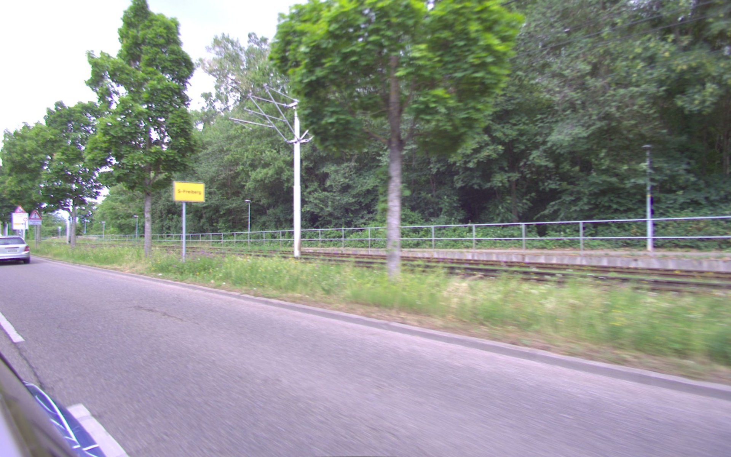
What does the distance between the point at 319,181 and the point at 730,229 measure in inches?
901

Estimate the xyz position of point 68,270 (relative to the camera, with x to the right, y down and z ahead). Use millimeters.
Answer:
(-12481, 1796, 16270)

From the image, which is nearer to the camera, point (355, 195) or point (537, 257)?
point (537, 257)

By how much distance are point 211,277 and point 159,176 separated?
928 cm

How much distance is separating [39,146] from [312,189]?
57.8ft

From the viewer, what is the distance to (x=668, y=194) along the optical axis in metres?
16.9

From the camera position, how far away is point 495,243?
19134 mm

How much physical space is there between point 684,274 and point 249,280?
11.7 meters

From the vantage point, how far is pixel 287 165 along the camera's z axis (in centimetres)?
2868

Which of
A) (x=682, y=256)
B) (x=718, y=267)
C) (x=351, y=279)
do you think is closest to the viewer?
(x=351, y=279)

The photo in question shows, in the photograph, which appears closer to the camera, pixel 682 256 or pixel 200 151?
pixel 682 256

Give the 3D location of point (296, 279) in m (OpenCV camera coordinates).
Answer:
(-1.42, 1.14, 8.49)

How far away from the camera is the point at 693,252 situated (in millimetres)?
14165

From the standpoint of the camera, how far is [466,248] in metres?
19.5

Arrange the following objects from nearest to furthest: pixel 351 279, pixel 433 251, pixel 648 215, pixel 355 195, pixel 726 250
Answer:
pixel 351 279, pixel 726 250, pixel 648 215, pixel 433 251, pixel 355 195

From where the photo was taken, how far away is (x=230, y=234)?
3837cm

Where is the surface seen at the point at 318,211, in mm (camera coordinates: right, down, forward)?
(-3017, -1092, 27707)

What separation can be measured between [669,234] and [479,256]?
7.21 metres

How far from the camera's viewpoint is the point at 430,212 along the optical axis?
82.1 ft

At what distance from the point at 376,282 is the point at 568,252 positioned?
12.3 m

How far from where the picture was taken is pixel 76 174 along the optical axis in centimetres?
2332

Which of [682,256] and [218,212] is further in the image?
[218,212]

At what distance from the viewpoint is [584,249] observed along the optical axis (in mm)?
16229
